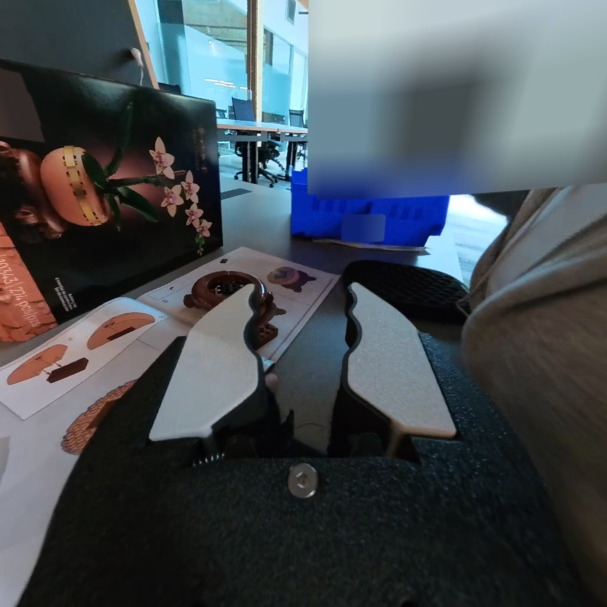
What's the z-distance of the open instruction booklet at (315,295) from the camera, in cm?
33.3 centimetres

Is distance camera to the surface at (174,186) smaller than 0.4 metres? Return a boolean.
true

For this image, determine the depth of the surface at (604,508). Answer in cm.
11.8 centimetres

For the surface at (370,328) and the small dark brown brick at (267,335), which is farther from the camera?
the small dark brown brick at (267,335)

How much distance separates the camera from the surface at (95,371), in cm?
19.9 centimetres

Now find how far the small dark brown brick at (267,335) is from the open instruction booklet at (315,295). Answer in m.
0.106 metres

